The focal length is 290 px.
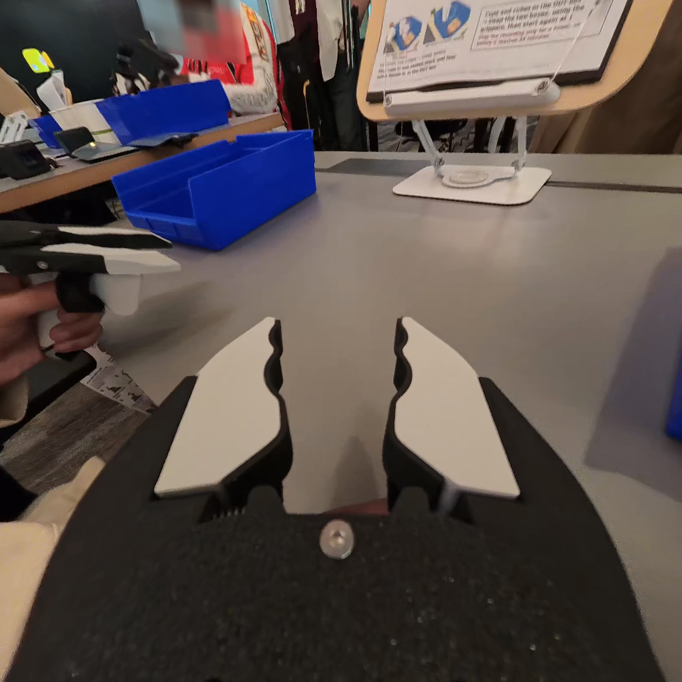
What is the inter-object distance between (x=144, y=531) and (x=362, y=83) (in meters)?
0.58

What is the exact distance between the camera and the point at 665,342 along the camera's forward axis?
210 millimetres

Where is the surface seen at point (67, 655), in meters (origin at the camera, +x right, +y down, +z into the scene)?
(-0.037, 0.043, 0.039)

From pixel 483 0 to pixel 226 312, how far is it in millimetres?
466

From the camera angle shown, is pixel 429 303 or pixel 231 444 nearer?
pixel 231 444

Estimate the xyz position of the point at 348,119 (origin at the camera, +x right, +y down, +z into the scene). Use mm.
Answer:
(49, -1505, 1944)

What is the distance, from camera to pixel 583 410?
0.18 metres

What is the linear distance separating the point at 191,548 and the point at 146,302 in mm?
391

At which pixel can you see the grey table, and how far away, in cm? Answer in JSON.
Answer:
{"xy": [369, 258], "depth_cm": 36.1}

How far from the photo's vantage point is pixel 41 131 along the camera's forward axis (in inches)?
45.35

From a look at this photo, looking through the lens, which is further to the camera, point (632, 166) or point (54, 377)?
point (632, 166)

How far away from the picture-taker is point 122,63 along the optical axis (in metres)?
0.84

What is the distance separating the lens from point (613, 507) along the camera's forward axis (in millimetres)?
144

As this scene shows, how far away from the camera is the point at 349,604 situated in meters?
0.04

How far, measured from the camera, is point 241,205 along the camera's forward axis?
1.429 feet

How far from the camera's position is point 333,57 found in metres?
1.65

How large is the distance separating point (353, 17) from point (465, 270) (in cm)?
128.7

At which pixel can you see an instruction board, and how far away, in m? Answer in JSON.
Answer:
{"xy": [498, 55], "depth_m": 0.331}

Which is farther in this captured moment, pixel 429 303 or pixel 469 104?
pixel 469 104
